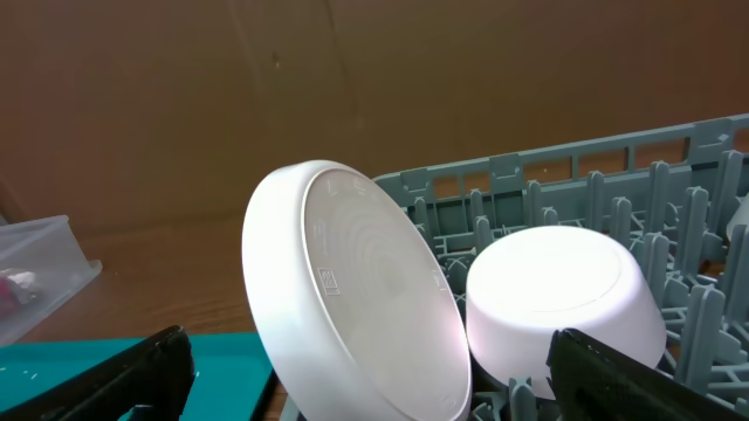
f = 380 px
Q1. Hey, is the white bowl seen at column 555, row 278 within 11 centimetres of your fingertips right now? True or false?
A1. false

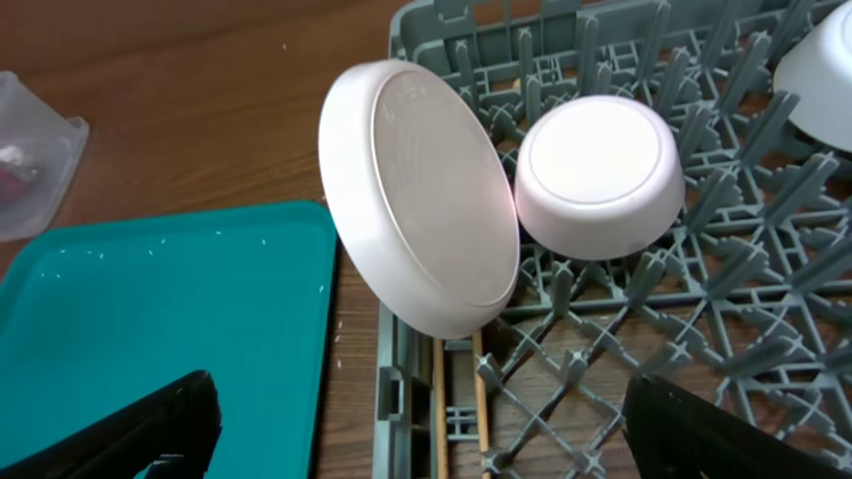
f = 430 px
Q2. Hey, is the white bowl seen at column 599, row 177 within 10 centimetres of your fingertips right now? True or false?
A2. false

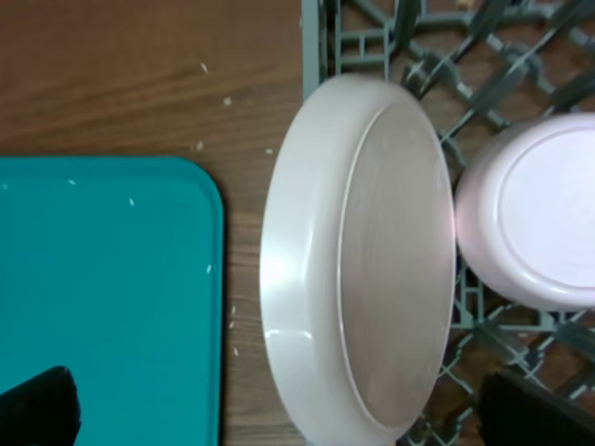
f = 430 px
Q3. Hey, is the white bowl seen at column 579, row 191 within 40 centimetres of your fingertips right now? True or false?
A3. true

